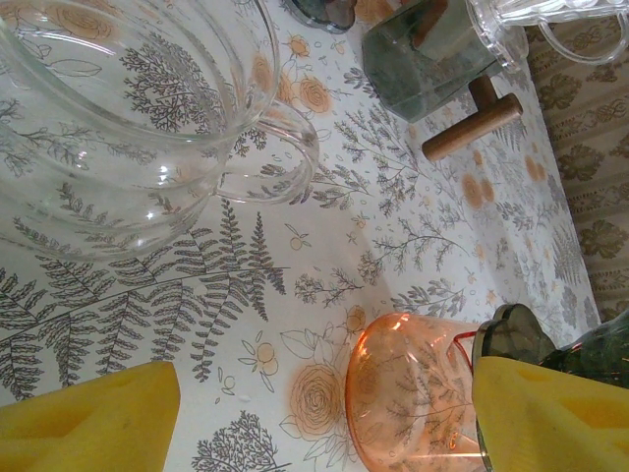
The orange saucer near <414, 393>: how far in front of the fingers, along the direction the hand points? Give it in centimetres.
12.5 cm.
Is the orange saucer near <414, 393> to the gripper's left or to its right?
Right.
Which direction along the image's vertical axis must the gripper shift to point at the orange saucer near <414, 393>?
Down.
